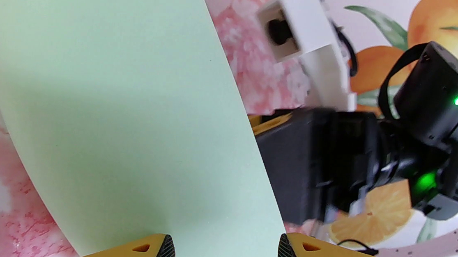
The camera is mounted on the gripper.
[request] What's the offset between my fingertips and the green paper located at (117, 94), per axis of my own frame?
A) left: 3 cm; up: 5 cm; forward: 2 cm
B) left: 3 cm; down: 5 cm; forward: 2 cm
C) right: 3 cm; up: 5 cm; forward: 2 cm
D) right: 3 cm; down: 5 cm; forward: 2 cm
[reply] A
